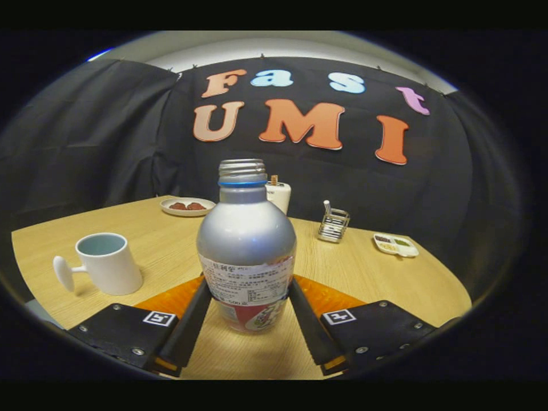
Q: the depth at the white cup near column 108, row 264? Answer in cm.
A: 13.0 cm
Q: how far away is the silver bottle near column 246, row 240 from the camera in this shot
Answer in cm.
A: 9.4 cm
Q: Let me check the distance from the silver bottle near column 246, row 240 to the orange coaster near column 168, row 298. Answer in cm.
A: 7.2 cm
